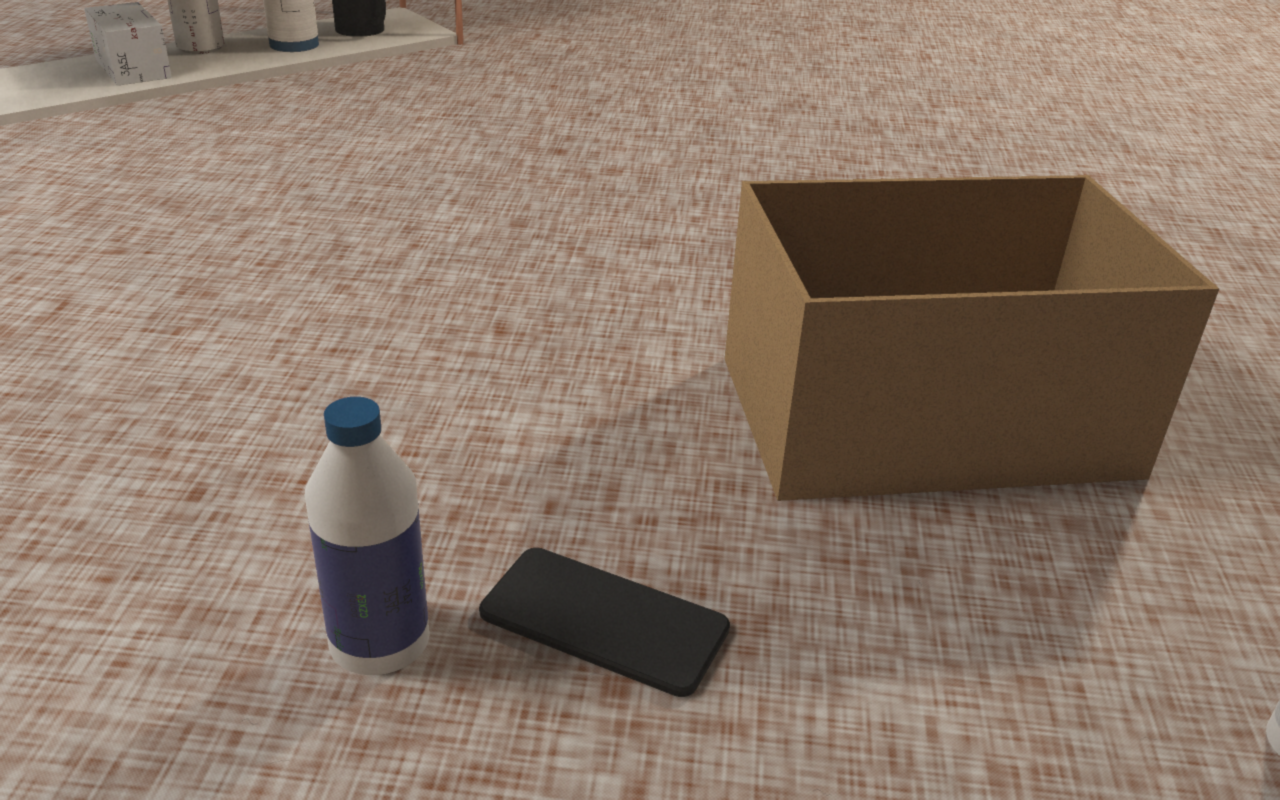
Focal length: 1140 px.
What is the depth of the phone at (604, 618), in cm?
76.7
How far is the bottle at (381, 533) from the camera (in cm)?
64.4
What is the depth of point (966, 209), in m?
0.960
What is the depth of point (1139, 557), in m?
0.817
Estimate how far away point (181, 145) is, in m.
1.368
